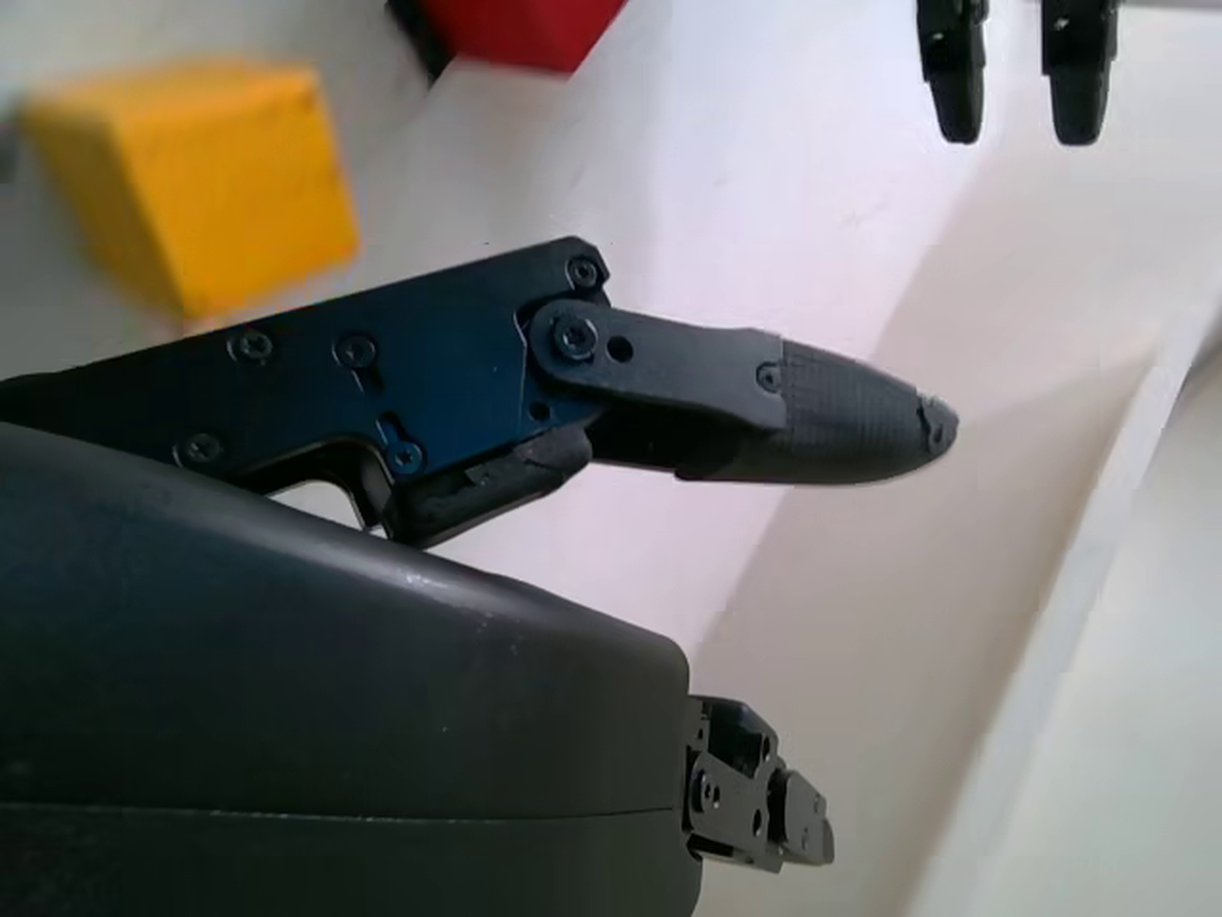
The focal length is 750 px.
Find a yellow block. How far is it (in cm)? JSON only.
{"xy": [193, 176], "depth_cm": 16.1}
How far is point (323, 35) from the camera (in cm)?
21.8
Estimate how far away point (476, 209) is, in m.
0.292
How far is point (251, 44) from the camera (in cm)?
20.3
